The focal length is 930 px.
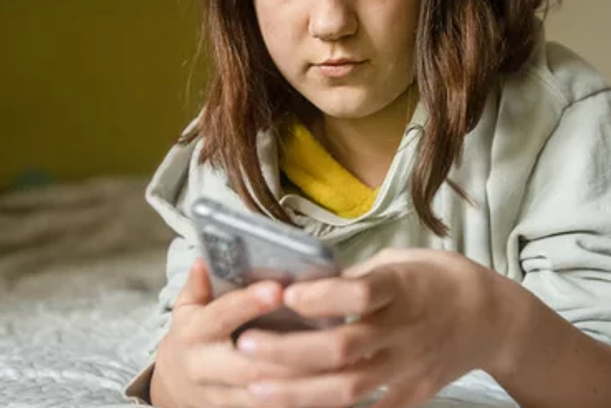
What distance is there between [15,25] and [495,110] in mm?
1526

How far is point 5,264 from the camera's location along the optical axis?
1.55 metres

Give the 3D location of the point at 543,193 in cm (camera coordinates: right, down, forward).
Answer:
(19, -1, 74)

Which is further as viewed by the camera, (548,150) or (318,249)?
(548,150)

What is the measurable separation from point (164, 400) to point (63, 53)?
160 centimetres

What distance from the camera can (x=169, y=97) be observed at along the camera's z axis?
2.30 metres

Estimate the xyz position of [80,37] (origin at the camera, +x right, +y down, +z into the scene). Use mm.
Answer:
(-510, -379, 2148)

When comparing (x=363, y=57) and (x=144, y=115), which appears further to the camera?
(x=144, y=115)

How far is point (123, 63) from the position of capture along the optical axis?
221 centimetres

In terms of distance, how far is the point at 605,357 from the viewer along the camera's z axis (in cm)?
60

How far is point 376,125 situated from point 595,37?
1629 millimetres

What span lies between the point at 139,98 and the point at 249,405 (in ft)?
5.84

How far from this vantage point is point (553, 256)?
0.70 metres

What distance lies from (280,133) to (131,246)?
0.95m

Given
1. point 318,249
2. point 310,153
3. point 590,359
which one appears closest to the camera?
point 318,249

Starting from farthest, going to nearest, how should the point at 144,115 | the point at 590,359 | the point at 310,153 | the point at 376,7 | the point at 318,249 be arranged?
the point at 144,115 → the point at 310,153 → the point at 376,7 → the point at 590,359 → the point at 318,249

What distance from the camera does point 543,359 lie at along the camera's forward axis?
0.57 meters

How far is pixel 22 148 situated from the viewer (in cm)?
207

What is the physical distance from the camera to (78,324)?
1078mm

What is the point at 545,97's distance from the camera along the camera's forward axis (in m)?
0.76

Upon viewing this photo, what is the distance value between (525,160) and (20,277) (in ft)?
3.23

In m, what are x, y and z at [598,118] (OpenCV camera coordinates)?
(0.23, -0.07, 0.73)

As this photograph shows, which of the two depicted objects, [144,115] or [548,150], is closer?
[548,150]
